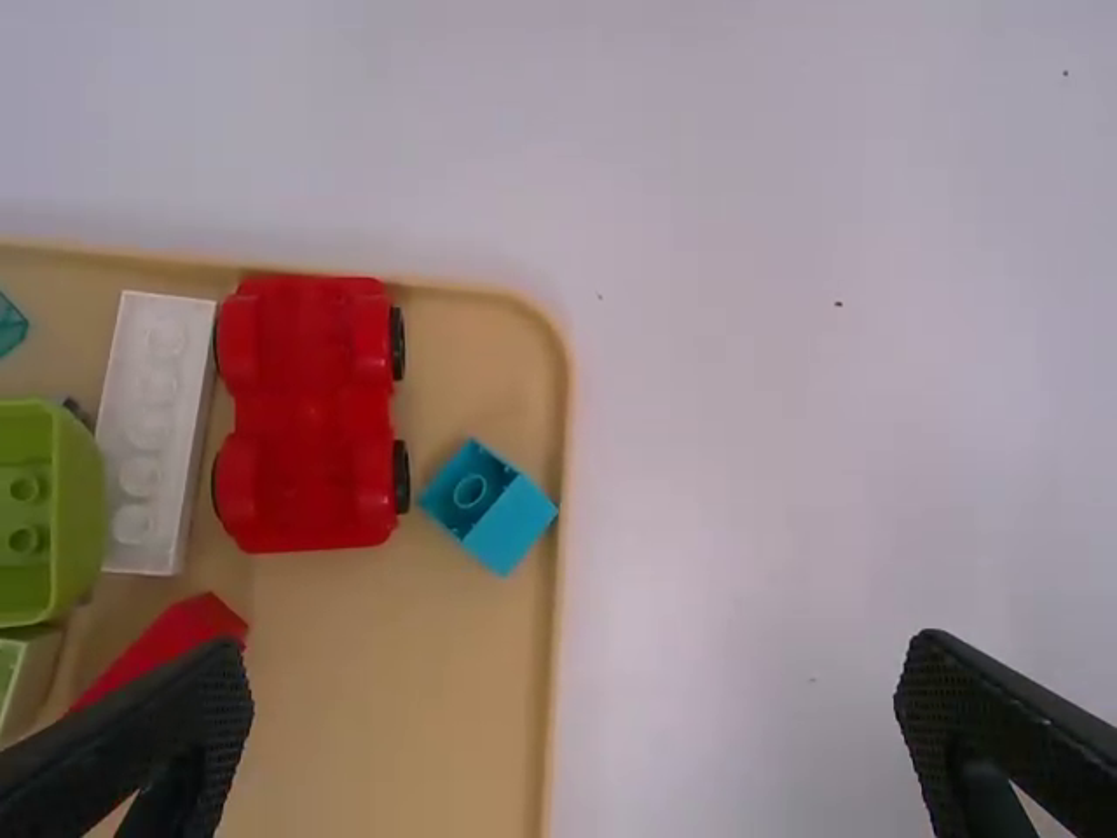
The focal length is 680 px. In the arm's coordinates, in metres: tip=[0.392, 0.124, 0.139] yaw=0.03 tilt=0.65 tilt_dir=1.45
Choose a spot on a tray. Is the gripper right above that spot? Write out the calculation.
Tray: at (402, 664)
Spot straight below the gripper: (525, 598)
Error right in the image: about -0.046 m
Error up in the image: about -0.024 m
Image right, in the arm's axes = (cos(yaw), sin(yaw)) = (cos(0.03), sin(0.03)) = (1.000, 0.030)
Image up, in the arm's axes = (-sin(yaw), cos(yaw)) = (-0.030, 1.000)
Move = error right * image right + error up * image up = -0.046 * (1.000, 0.030) + (-0.024) * (-0.030, 1.000) = (-0.045, -0.025) m
New position = tip + move = (0.392, 0.124) + (-0.045, -0.025) = (0.347, 0.099) m
Distance to move = sqrt((-0.045)^2 + (-0.025)^2) = 0.051 m
Lined up (within 0.02 m)? 0.051 >= 0.02, so no
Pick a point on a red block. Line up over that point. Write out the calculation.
Red block: at (311, 470)
Spot straight below the gripper: (525, 598)
Error right in the image: about -0.075 m
Error up in the image: about 0.044 m
Image right, in the arm's axes = (cos(yaw), sin(yaw)) = (cos(0.03), sin(0.03)) = (1.000, 0.030)
Image up, in the arm's axes = (-sin(yaw), cos(yaw)) = (-0.030, 1.000)
Move = error right * image right + error up * image up = -0.075 * (1.000, 0.030) + 0.044 * (-0.030, 1.000) = (-0.076, 0.042) m
New position = tip + move = (0.392, 0.124) + (-0.076, 0.042) = (0.316, 0.166) m
Distance to move = sqrt((-0.076)^2 + 0.042^2) = 0.087 m
Already lined up (within 0.02 m)? 0.087 >= 0.02, so no
